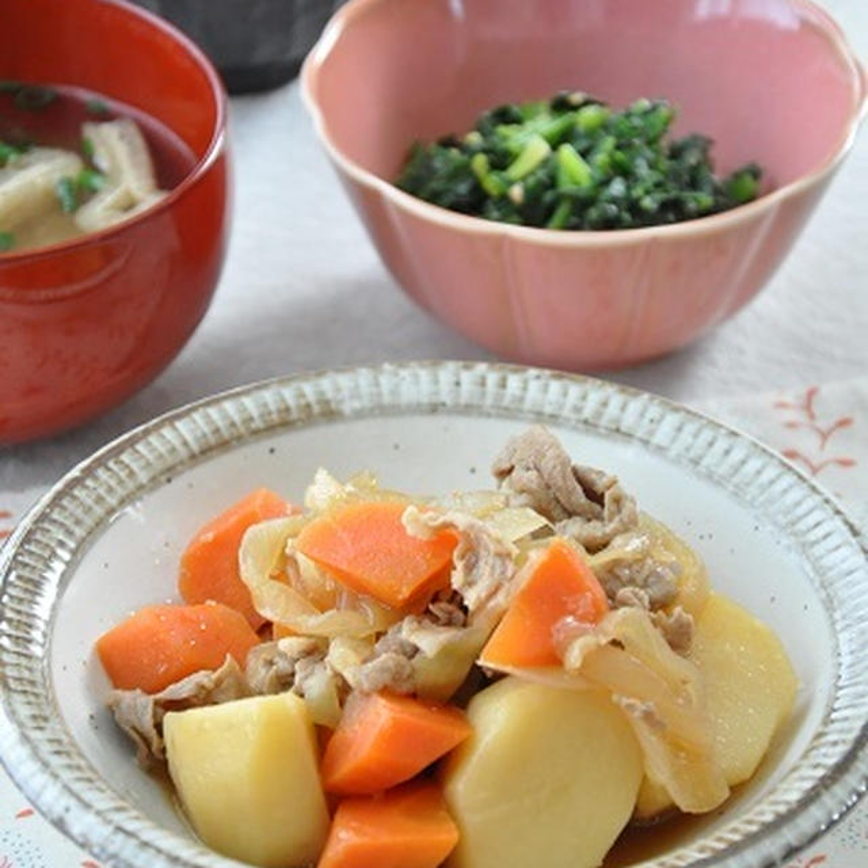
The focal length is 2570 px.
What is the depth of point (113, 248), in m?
0.59
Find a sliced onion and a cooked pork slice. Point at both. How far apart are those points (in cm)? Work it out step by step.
Sliced onion: at (286, 597), depth ≈ 51.7 cm
Cooked pork slice: at (564, 490), depth ≈ 52.5 cm
Gap in the image plane ≈ 6.0 cm
Depth gap = 52.5 - 51.7 = 0.8 cm
Straight-line distance = √(gap in the image plane² + depth gap²) = √(6.0² + 0.8²) = 6.1 cm
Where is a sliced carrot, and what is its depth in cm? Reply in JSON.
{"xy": [172, 644], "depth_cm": 52.6}
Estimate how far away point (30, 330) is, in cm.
59.1
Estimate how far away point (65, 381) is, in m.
0.61
